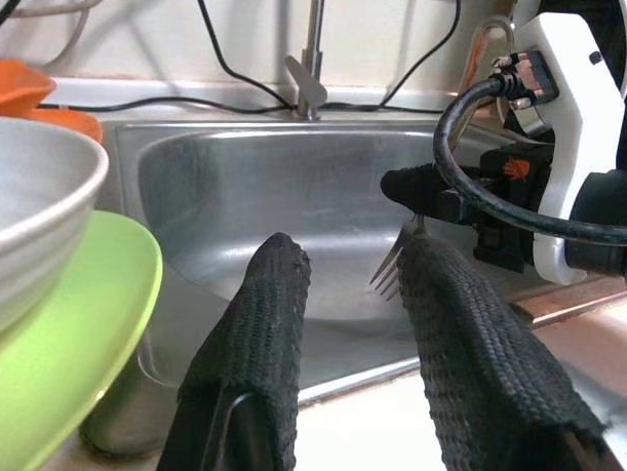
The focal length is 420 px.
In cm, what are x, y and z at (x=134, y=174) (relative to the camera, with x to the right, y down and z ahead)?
(-15.3, -5.2, 35.5)

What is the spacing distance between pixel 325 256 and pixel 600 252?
0.450 metres

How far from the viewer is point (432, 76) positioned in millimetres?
704

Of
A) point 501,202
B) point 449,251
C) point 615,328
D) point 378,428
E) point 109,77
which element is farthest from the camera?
point 109,77

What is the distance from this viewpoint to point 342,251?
2.021 feet

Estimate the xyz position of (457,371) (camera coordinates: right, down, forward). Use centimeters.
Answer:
(2.3, 2.2, 6.6)

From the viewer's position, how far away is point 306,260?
0.097 m

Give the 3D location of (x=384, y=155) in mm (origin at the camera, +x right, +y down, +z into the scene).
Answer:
(103, -116, 595)

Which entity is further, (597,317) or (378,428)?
(597,317)

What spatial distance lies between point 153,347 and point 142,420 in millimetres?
34

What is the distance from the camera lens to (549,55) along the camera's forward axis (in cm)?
15.8

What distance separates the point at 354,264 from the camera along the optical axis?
1.996 feet

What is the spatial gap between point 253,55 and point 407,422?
1.759 ft

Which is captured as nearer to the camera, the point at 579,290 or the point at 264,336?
the point at 264,336

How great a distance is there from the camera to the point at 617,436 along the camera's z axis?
16.2 cm

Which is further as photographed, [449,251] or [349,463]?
[349,463]

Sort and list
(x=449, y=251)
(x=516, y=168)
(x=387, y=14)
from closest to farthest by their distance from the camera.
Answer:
(x=449, y=251), (x=516, y=168), (x=387, y=14)

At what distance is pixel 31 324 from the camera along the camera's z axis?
0.499 feet

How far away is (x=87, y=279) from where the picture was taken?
17.6 cm

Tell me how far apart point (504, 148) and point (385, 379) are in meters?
0.120

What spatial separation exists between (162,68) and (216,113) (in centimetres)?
8.6

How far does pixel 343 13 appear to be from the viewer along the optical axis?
587mm

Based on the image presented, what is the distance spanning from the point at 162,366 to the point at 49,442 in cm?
4.5
